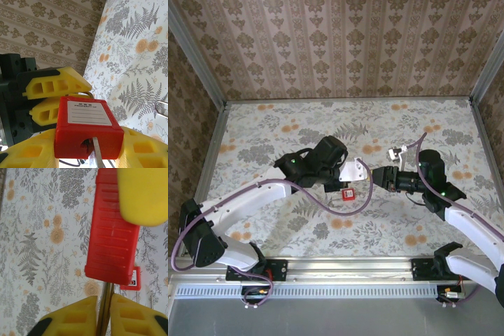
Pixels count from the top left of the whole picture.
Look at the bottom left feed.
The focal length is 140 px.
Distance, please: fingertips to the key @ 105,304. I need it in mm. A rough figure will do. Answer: 12
